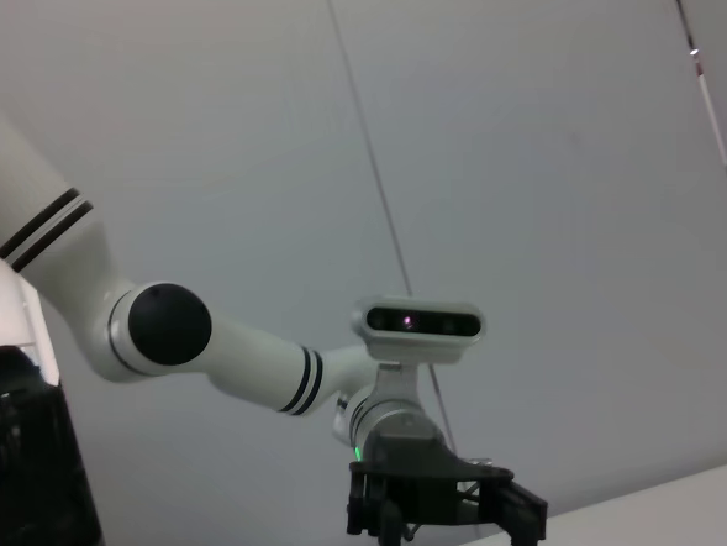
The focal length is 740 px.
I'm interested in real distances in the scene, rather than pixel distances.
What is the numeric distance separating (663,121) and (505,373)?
39.3 cm

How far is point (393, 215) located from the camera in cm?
94.4

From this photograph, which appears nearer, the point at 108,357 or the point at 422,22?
the point at 108,357

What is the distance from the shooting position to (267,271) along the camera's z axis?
922 mm

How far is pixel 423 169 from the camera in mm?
952

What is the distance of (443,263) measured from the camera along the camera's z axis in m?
0.95

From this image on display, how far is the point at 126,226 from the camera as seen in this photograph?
90.1 centimetres

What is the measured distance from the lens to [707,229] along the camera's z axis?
3.247 feet

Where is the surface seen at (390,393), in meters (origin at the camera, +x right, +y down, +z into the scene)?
(0.020, 0.090, 0.559)

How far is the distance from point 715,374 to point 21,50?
3.131 feet

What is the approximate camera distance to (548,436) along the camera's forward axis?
956 mm

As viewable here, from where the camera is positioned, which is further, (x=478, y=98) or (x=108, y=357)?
(x=478, y=98)

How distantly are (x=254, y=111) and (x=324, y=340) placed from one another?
0.30 m

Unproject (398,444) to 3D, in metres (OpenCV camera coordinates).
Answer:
(0.023, 0.116, 0.506)

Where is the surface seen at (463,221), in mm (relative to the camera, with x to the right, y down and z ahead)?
(128, -66, 955)

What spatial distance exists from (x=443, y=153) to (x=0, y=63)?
54.1 centimetres

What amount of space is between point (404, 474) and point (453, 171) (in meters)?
0.55

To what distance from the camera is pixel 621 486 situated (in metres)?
0.96

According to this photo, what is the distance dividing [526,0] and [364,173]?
311 mm

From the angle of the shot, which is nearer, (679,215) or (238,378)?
(238,378)

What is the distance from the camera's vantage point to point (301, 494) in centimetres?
91.4
